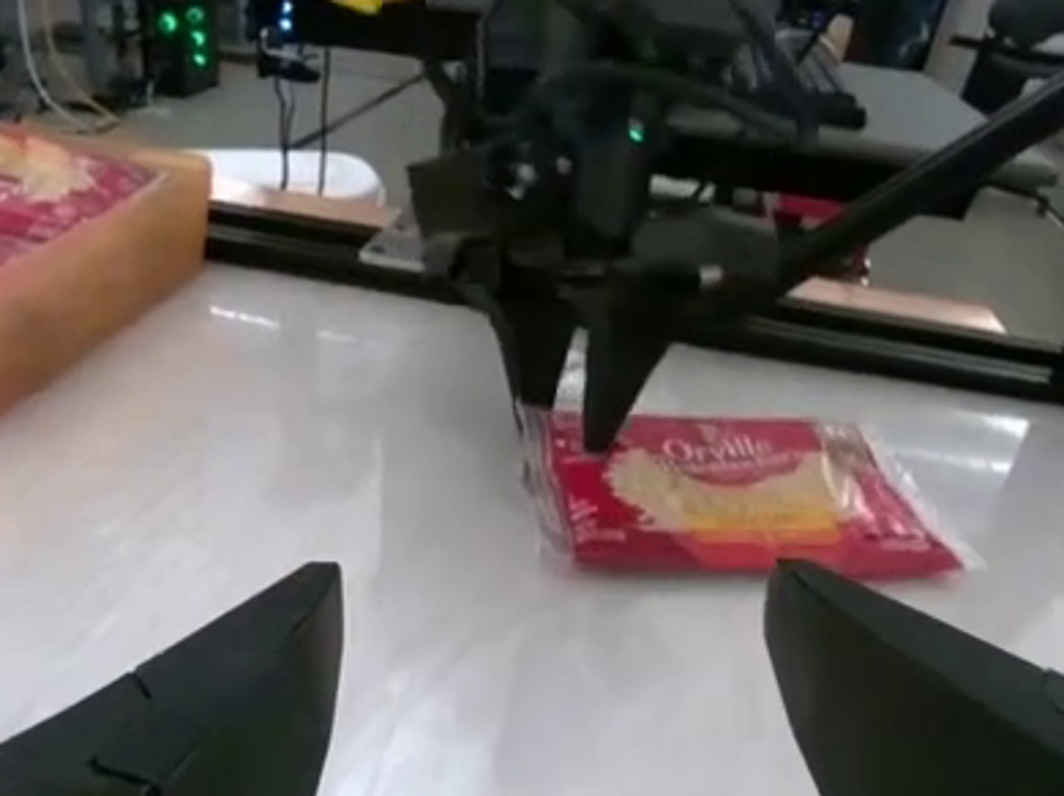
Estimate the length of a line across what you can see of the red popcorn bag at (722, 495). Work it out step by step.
Real span ≈ 16.8 cm
Opposite edges: (533, 489), (912, 502)
Apparent span = √((912 − 533)² + (502 − 489)²) = 379 px
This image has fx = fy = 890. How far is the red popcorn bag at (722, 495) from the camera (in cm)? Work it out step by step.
Depth = focal length × real span ÷ apparent span = 890 × 16.8 ÷ 379 = 39.5 cm
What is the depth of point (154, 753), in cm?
6.2
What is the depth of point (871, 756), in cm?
8.3
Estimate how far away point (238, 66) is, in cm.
500.7
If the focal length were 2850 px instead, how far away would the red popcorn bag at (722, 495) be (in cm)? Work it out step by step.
Depth = focal length × real span ÷ apparent span = 2850 × 16.8 ÷ 379 = 126.3 cm
